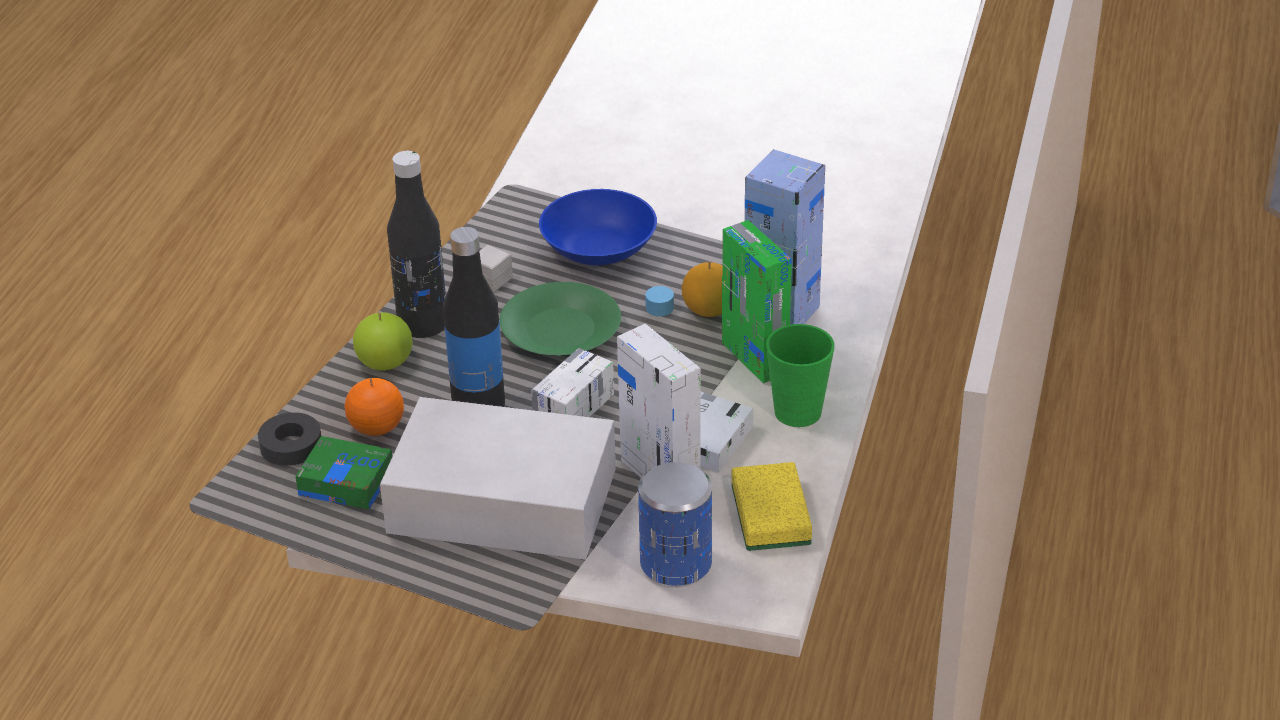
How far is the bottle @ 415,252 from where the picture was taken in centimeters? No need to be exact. Depth: 246 cm.
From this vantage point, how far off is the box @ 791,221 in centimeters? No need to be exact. It's roughly 242 cm from the lens.
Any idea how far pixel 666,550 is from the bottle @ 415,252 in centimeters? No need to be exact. That's roughly 51 cm.
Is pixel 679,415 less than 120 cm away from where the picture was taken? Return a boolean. False
